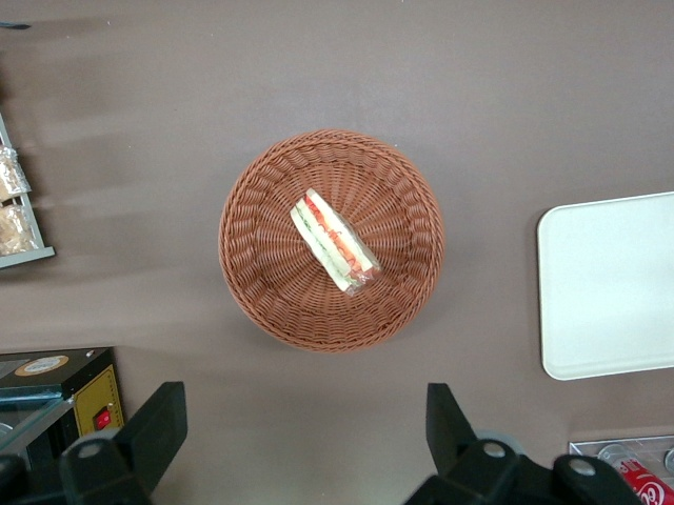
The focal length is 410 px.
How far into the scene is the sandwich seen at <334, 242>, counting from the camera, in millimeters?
The depth is 479 mm.
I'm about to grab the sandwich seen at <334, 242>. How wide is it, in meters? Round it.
It measures about 0.05 m.
